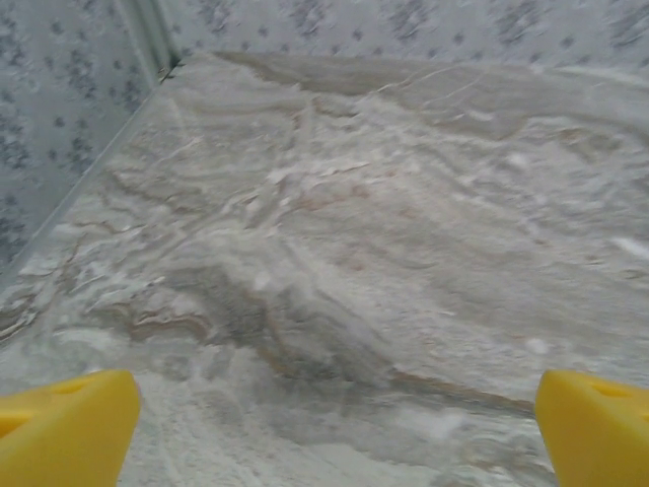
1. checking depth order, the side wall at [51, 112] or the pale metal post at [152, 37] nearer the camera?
side wall
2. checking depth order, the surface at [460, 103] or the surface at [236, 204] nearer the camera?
surface at [236, 204]
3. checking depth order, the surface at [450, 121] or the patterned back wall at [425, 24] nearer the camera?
surface at [450, 121]
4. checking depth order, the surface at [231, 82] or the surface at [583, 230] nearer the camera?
surface at [583, 230]
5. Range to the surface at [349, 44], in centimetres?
48.0
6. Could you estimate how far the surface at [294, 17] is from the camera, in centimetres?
46.7
